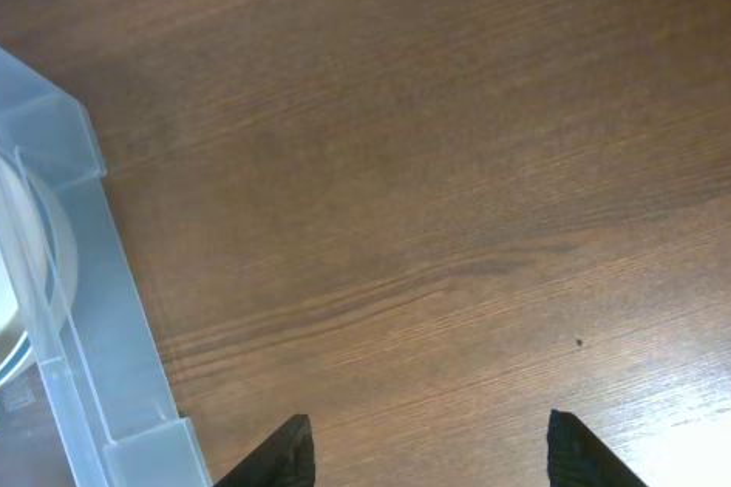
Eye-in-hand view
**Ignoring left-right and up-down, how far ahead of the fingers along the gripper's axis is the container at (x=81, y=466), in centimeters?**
Around 11.6 cm.

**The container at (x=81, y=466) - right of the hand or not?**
No.

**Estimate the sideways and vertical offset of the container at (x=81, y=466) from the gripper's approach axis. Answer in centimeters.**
Left: 17.6 cm; down: 13.4 cm.

